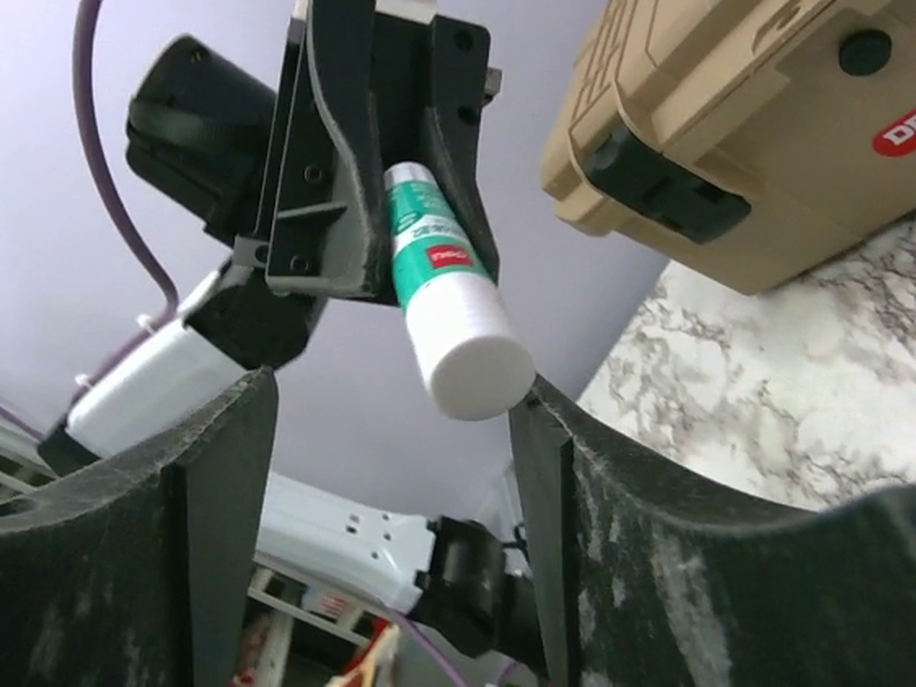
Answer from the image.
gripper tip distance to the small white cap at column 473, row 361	1.8 inches.
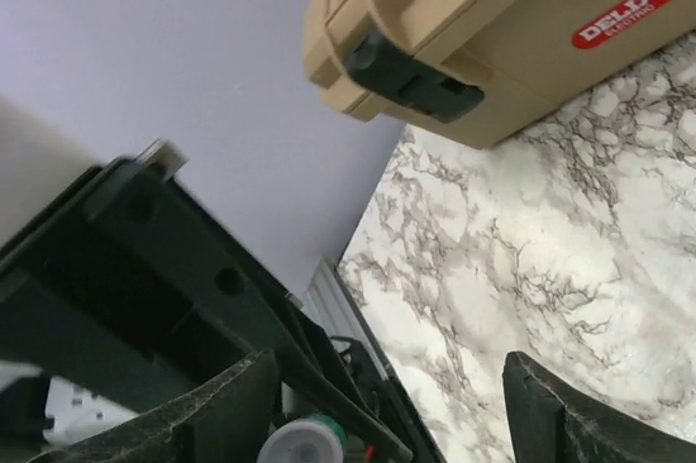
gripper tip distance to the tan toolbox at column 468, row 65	12.0 inches.
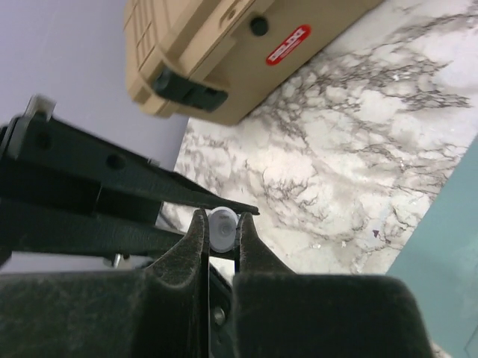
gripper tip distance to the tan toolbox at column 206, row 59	11.3 inches.
